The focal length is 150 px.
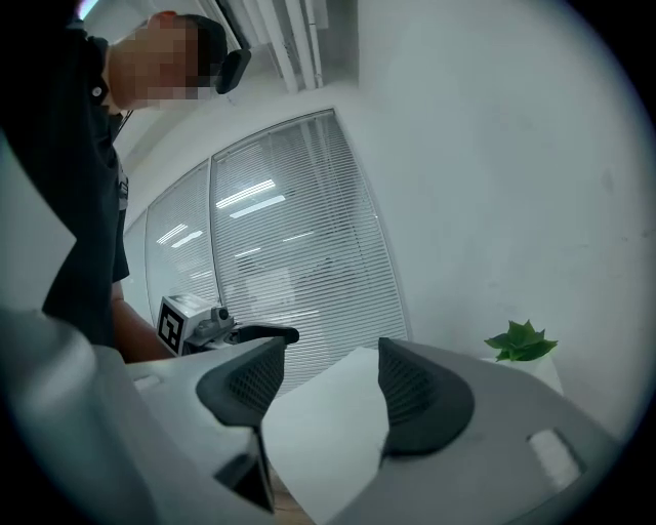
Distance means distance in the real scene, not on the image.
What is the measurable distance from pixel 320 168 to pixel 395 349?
1024 mm

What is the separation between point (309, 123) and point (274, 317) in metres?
1.364

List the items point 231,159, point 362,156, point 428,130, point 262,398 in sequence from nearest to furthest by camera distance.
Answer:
point 262,398, point 428,130, point 362,156, point 231,159

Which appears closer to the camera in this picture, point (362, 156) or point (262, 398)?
point (262, 398)

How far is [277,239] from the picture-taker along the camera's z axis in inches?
34.97

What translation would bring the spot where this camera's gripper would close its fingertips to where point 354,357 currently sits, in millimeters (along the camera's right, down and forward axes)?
(122, 376, 511)

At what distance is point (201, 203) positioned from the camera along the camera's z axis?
976 mm

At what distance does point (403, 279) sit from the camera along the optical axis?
0.774 metres

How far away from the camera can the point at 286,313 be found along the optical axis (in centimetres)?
85.7

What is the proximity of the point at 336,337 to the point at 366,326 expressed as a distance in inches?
6.98

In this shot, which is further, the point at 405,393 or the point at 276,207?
the point at 276,207

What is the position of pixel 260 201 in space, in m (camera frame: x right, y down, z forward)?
(-0.432, -0.379, 0.918)

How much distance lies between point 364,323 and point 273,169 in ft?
3.667

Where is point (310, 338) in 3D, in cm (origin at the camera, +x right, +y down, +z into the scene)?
(-10.3, 45.1, 83.2)

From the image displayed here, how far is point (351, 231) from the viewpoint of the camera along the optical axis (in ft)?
2.765

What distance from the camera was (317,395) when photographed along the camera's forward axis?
1.409 ft

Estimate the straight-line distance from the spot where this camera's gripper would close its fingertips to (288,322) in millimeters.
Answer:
837

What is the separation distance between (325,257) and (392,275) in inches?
14.80

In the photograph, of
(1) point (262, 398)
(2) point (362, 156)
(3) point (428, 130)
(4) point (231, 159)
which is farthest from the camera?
(4) point (231, 159)

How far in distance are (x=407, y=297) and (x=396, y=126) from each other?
3.343 ft

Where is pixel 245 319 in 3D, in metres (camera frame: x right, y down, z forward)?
(-0.524, 0.375, 0.884)

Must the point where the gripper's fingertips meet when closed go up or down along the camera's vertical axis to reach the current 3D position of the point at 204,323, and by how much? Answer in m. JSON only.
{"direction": "down", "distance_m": 0.038}

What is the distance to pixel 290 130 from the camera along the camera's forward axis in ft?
3.072

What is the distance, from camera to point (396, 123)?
2.374ft

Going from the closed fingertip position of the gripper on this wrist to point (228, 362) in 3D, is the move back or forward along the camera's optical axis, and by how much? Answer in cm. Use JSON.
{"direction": "back", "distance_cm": 5.4}

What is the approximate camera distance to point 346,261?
0.836 m

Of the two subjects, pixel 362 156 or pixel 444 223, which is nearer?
pixel 444 223
